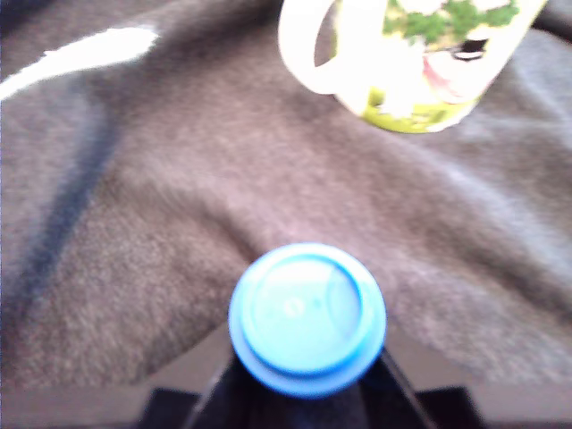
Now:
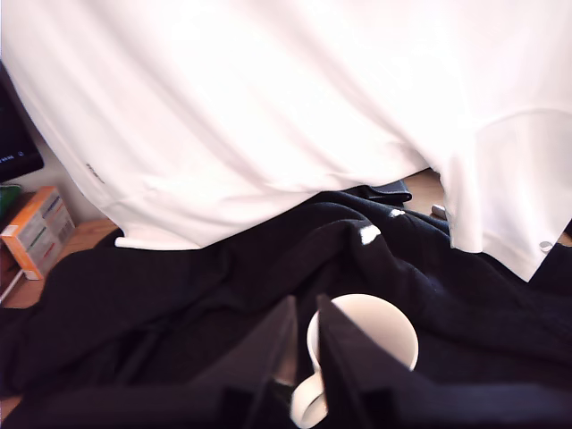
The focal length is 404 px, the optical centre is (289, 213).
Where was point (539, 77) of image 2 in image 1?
out of view
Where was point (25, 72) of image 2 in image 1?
out of view
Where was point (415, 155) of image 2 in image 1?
out of view
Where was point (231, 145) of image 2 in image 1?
out of view
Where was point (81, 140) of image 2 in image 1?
out of view
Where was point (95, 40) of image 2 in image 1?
out of view
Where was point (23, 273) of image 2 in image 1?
out of view
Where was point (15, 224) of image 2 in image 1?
out of view
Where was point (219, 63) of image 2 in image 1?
out of view
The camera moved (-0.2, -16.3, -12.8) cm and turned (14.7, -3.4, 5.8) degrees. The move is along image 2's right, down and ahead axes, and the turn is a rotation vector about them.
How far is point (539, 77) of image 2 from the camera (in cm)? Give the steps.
Same point in image 1: out of view, so can't triangulate
Depth by eye ≈ 34.2 cm
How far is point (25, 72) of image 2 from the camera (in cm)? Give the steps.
Same point in image 1: out of view, so can't triangulate
Depth by eye ≈ 33.6 cm
